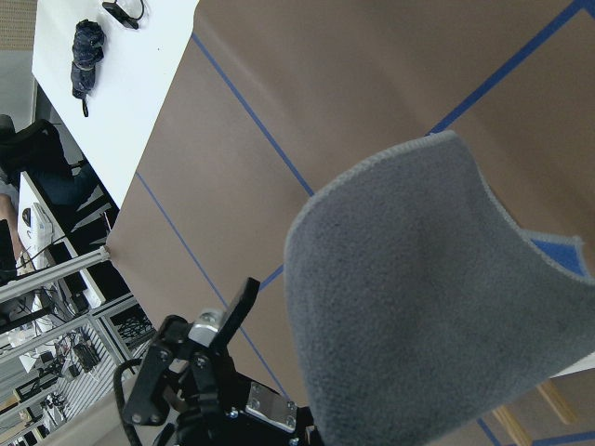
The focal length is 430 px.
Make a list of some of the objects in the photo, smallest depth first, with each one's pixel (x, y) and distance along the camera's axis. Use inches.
1. wooden stick: [548, 389]; 16.5 in
2. white desk: [135, 76]; 41.8 in
3. folded black umbrella: [88, 39]; 42.3 in

